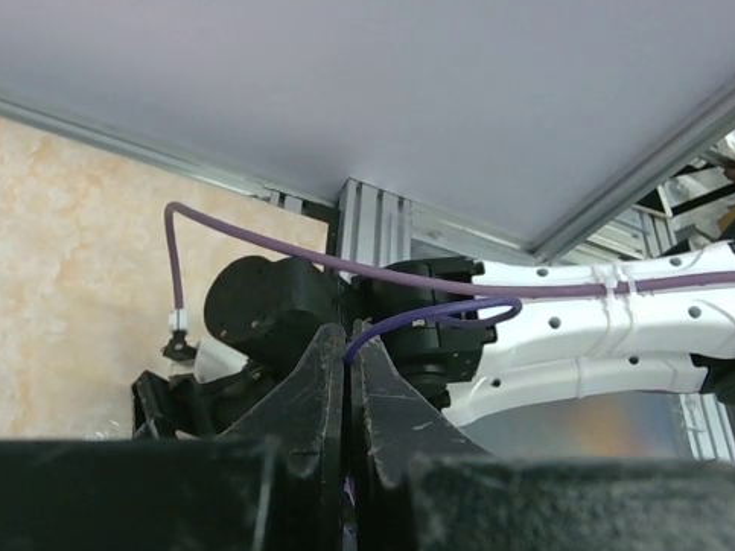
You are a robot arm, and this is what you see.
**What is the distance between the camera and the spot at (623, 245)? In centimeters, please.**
Around 94.5 centimeters.

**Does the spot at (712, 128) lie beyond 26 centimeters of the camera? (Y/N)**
Y.

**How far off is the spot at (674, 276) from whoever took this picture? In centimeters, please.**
It's roughly 38.0 centimeters from the lens.

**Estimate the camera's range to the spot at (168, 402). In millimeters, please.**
It's roughly 406 millimeters from the lens.

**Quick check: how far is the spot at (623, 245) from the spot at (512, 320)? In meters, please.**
About 0.659 meters, straight-line.

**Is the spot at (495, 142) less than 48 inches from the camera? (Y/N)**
Y.

